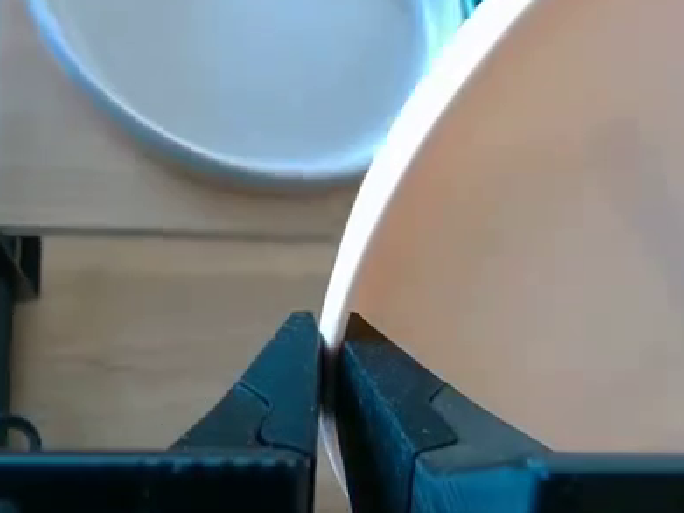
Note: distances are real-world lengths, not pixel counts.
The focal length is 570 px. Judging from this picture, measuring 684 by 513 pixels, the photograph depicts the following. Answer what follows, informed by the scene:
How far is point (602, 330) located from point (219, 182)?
14.7cm

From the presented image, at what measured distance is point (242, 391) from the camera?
72 millimetres

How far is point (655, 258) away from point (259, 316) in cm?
27.4

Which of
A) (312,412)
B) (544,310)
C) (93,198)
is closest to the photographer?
(312,412)

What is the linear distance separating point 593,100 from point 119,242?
301mm

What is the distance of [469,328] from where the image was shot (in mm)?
122

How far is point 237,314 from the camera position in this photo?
366 millimetres

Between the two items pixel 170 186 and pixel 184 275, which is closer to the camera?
pixel 170 186

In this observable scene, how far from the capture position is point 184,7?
0.731 feet

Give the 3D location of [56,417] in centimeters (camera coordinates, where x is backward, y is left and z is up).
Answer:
(-30.5, 16.1, -9.1)

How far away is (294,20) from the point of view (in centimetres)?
24.3

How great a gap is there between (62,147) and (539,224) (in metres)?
0.171

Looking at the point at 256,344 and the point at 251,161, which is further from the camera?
the point at 256,344

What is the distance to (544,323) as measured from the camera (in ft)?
0.423

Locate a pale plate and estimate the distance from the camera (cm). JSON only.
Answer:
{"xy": [242, 44], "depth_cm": 23.0}

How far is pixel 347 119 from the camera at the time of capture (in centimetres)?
23.7

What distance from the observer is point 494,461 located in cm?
6.0

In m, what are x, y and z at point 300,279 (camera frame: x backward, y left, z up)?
(-0.392, 0.030, -0.016)
